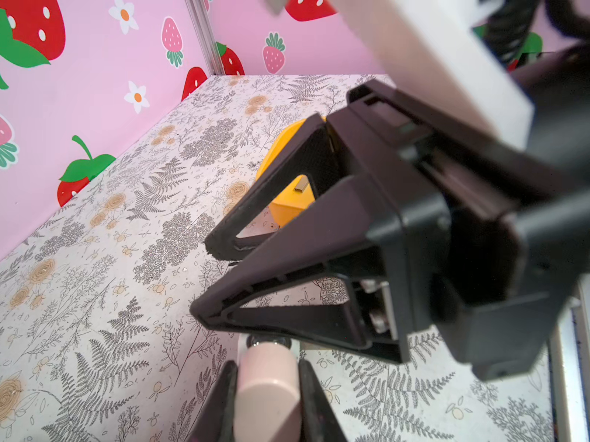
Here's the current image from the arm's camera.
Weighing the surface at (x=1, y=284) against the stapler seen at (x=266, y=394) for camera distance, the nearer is the stapler seen at (x=266, y=394).
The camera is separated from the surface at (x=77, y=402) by 228 millimetres.
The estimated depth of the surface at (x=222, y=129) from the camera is 525 millimetres.
